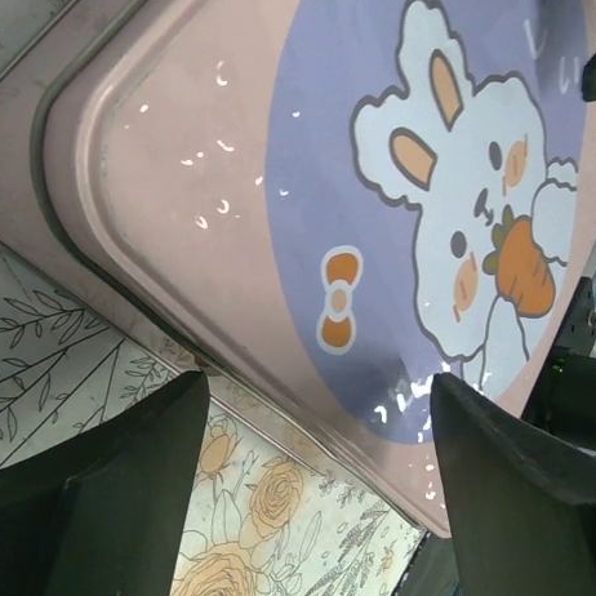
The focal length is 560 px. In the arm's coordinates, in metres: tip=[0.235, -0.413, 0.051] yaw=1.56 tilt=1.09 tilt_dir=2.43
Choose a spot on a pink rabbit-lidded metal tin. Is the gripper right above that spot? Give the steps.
Pink rabbit-lidded metal tin: pixel (323, 182)
Going straight down, the gripper lands at: (320, 380)
Offset right in the picture ~ -0.019 m
Offset up in the picture ~ 0.050 m
Picture right, in the arm's axes = (cos(yaw), sin(yaw)) = (cos(1.56), sin(1.56)) = (0.011, 1.000)
Picture up, in the arm's axes = (-sin(yaw), cos(yaw)) = (-1.000, 0.011)
Move = offset right * picture right + offset up * picture up = -0.019 * (0.011, 1.000) + 0.050 * (-1.000, 0.011) = (-0.050, -0.018) m
Goal = tip + move = (0.235, -0.413) + (-0.050, -0.018) = (0.185, -0.431) m
Length of the move = sqrt((-0.050)**2 + (-0.018)**2) = 0.053 m
Lined up (within 0.02 m)? 0.053 >= 0.02, so no
